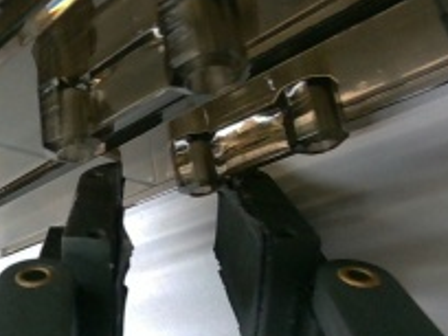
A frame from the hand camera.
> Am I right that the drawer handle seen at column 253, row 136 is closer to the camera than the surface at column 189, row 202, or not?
yes
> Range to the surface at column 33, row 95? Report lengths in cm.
6.5 centimetres
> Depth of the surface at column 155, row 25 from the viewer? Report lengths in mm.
62 millimetres
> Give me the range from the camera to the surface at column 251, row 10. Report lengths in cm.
6.5 centimetres
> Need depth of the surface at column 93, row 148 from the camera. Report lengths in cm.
6.3 centimetres
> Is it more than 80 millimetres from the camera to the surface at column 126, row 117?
no
